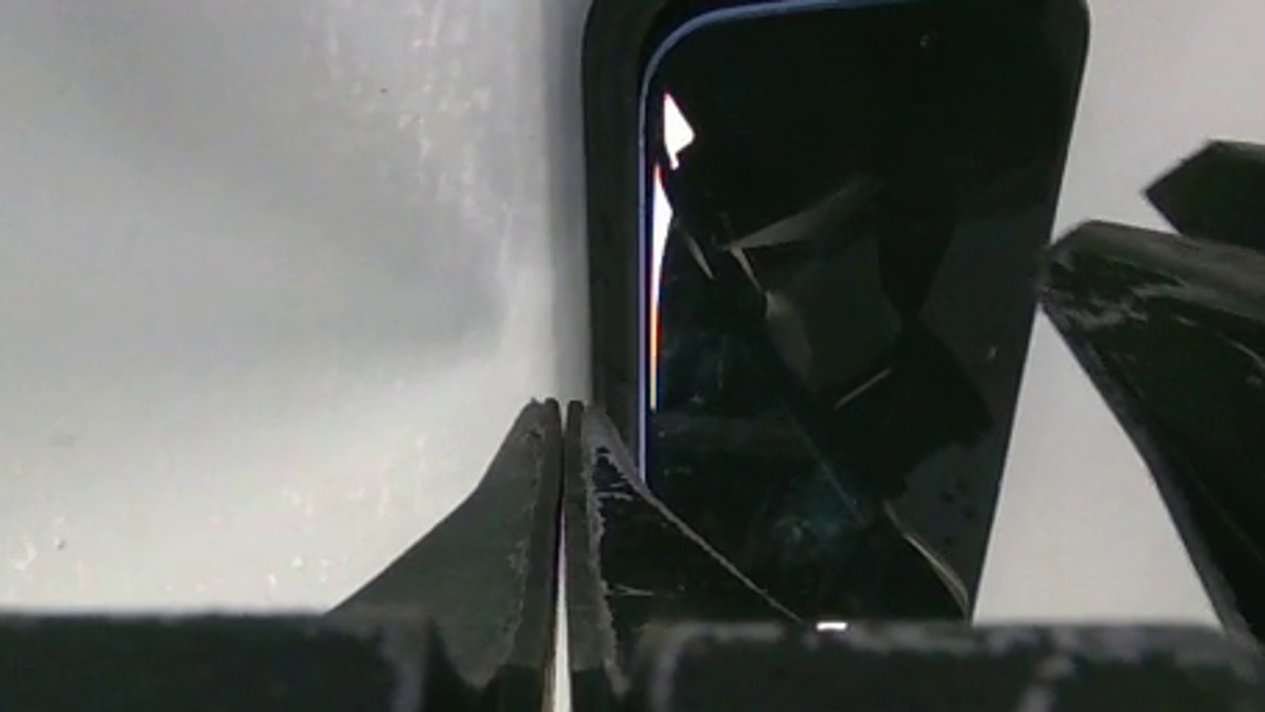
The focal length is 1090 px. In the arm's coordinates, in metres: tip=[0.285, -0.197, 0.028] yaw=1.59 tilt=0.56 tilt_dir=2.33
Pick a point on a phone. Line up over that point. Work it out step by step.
Phone: at (854, 151)
Spot straight below the gripper: (512, 351)
Gap right in the image: about 0.047 m
Gap up in the image: about 0.030 m
Image right, in the arm's axes = (cos(yaw), sin(yaw)) = (cos(1.59), sin(1.59)) = (-0.019, 1.000)
Image up, in the arm's axes = (-sin(yaw), cos(yaw)) = (-1.000, -0.019)
Move = gap right * image right + gap up * image up = 0.047 * (-0.019, 1.000) + 0.030 * (-1.000, -0.019) = (-0.031, 0.046) m
New position = tip + move = (0.285, -0.197) + (-0.031, 0.046) = (0.254, -0.151) m
Distance to move = sqrt((-0.031)^2 + 0.046^2) = 0.055 m
Lined up already (within 0.02 m)? 0.055 >= 0.02, so no
